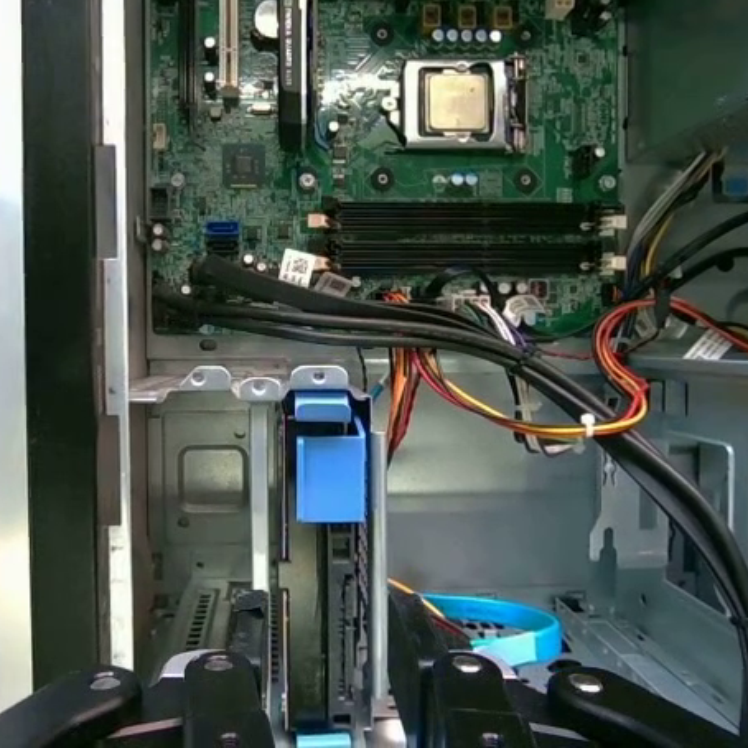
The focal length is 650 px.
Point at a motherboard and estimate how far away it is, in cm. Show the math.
Position in the image: (374, 126)
Edge pixels: (149, 144), (618, 144)
Size in the image = 618 - 149 = 469 px
True size ~ 24.4 cm
Depth = focal length * true size / size in the image = 650 * 24.4 / 469 = 33.8 cm
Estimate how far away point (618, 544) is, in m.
0.301
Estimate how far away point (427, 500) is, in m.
0.357
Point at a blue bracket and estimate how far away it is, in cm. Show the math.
Position in the image: (330, 460)
Edge pixels: (330, 392), (330, 523)
Size in the image = 523 - 392 = 131 px
True size ~ 3.9 cm
Depth = focal length * true size / size in the image = 650 * 3.9 / 131 = 19.4 cm
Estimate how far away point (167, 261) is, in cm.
33.1
